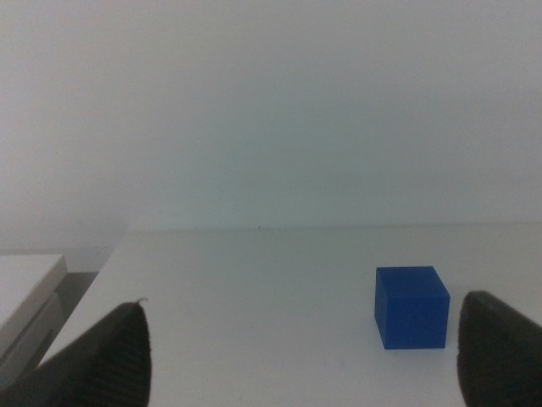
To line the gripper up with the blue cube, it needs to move 98 millimetres right.
